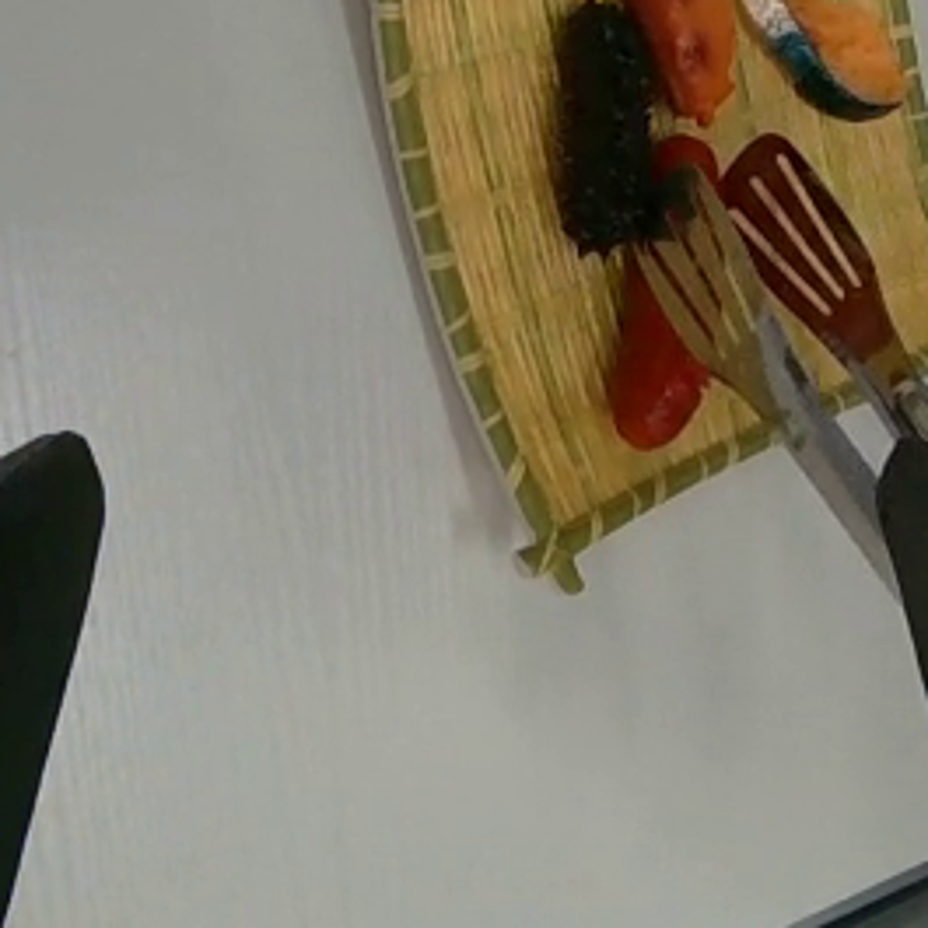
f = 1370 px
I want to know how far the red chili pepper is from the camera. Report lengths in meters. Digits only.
0.405
